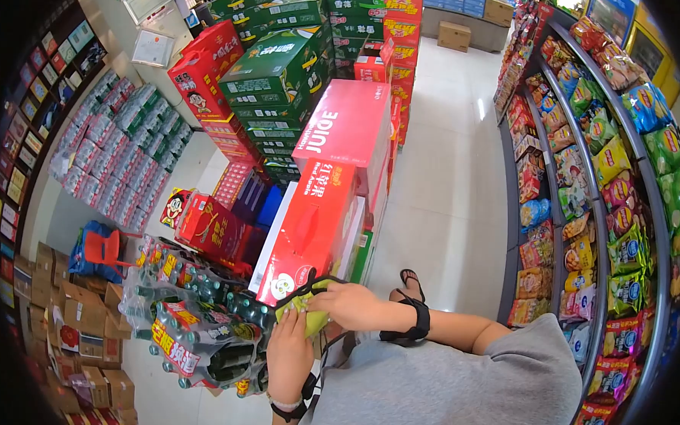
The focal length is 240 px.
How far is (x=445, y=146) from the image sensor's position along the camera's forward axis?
1.875 m

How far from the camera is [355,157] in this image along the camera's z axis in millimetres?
592

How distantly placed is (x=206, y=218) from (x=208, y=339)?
0.667 m

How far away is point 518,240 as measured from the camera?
1.199 metres

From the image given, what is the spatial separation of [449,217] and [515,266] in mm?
595

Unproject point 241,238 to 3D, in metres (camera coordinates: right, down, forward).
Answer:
(-0.565, 0.153, 1.261)

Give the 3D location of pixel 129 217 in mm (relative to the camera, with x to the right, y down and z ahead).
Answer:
(-2562, 100, 1976)

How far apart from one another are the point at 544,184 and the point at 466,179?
70.5 cm

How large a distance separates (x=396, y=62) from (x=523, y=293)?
144.0 centimetres

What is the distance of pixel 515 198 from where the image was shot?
1338 mm

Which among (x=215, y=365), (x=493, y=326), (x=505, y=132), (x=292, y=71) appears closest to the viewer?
(x=493, y=326)

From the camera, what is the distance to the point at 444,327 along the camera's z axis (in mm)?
329

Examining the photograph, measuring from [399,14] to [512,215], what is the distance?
1.458 meters

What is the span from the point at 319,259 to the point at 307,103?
637mm

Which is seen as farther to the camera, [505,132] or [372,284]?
[505,132]

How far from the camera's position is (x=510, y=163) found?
58.12 inches

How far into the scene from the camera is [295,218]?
1.611 feet

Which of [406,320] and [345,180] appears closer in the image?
[406,320]

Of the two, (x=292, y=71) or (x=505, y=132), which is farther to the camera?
(x=505, y=132)

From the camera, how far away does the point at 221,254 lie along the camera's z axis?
1133 mm

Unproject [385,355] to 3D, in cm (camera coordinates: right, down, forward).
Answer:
(7.0, 22.6, 31.6)

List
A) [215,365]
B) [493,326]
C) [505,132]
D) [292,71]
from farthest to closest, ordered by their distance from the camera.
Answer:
1. [505,132]
2. [292,71]
3. [215,365]
4. [493,326]

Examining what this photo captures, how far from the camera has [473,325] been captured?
0.325m
